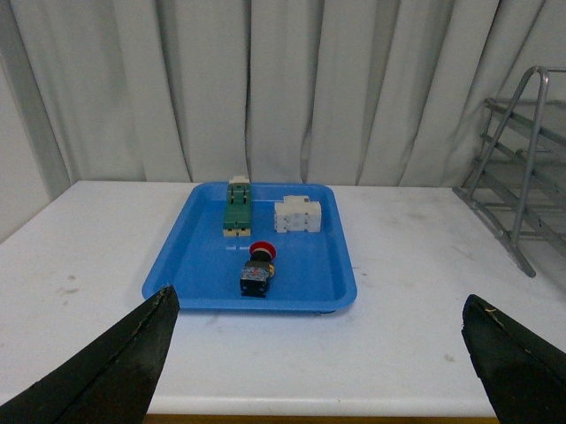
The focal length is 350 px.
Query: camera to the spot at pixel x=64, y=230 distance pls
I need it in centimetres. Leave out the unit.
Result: 60.7
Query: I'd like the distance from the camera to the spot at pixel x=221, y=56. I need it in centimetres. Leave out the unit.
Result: 59.7
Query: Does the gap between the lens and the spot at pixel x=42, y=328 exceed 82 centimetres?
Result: no
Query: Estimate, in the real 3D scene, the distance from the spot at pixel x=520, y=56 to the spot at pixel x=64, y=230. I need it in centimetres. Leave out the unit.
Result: 83.9
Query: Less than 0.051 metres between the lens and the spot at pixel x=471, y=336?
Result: no
